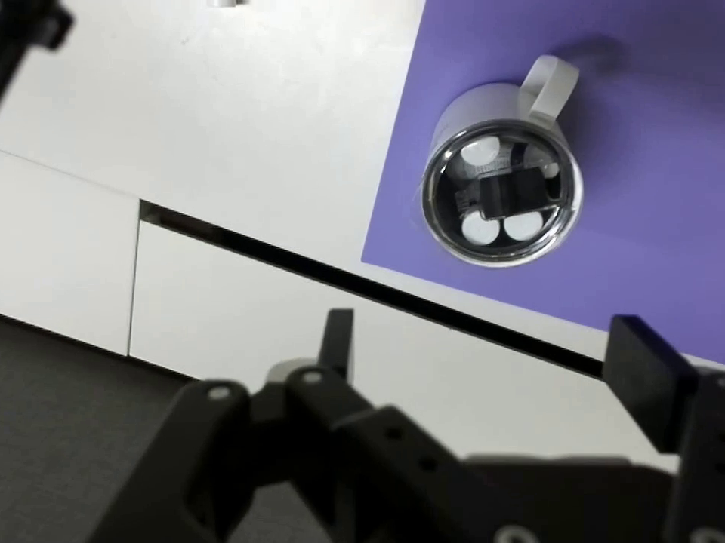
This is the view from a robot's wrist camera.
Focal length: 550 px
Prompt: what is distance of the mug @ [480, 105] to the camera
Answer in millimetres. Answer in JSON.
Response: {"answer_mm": 311}

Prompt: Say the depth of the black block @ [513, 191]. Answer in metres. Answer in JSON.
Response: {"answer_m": 0.299}

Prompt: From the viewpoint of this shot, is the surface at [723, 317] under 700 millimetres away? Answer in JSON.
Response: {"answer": true}

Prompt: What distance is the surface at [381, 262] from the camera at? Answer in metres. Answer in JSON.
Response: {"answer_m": 0.441}

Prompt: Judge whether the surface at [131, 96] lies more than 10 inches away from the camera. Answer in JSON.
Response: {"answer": true}

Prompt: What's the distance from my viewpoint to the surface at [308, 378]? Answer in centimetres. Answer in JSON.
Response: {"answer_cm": 11.9}

